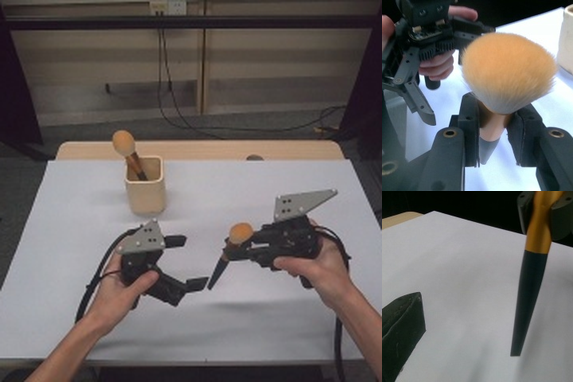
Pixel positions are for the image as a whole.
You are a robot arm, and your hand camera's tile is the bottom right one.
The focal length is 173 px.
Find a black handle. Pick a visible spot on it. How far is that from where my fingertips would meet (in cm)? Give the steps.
Where the fingertips would meet: at (503, 297), depth ≈ 11.4 cm
Black handle: at (527, 306), depth ≈ 12.9 cm
Ahead = object depth − fingertip depth = 12.9 − 11.4 = 1.5 cm
Right of the fingertips ≈ 1.9 cm
Down from the fingertips ≈ 0.8 cm
Distance = √(ahead² + right² + down²) = √(1.5² + 1.9² + 0.8²) = 2.5 cm
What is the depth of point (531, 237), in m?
0.112
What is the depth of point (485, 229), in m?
0.496
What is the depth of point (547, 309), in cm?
27.2
